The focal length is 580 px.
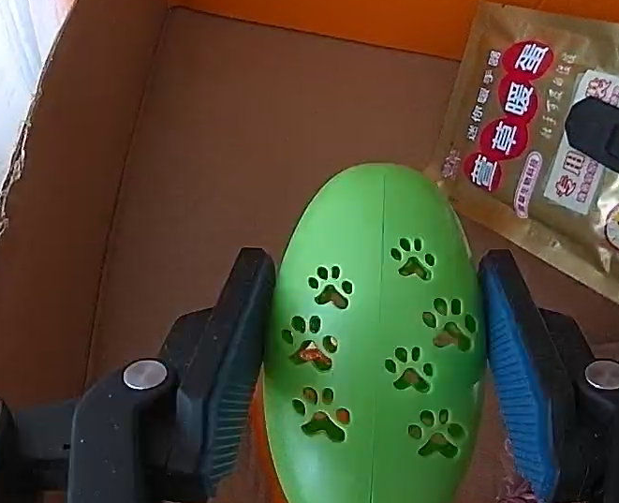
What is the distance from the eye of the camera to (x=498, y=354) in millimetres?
104

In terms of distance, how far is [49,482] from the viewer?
7.8cm

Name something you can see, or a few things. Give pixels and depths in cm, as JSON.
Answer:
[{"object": "open cardboard box", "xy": [80, 169], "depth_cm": 16.3}, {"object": "packet", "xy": [576, 150], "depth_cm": 18.1}]

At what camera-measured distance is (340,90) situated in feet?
0.817

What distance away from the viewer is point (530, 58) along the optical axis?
0.649 feet

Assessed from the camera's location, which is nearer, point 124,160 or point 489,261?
point 489,261

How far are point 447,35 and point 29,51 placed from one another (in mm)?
183

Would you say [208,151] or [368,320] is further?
[208,151]

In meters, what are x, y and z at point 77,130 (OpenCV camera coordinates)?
(-0.067, -0.032, 0.155)

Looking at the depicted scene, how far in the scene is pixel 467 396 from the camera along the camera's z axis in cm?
10.7

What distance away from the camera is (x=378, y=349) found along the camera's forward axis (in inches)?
4.04

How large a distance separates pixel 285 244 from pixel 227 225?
0.077 ft

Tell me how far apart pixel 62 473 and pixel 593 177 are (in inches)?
6.78

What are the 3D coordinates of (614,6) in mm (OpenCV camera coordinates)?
(137, -105, 216)

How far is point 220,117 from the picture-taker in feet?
0.766

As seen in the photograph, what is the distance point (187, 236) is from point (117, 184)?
3.3 cm

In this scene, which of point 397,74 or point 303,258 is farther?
point 397,74

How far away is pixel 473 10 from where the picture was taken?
0.232m
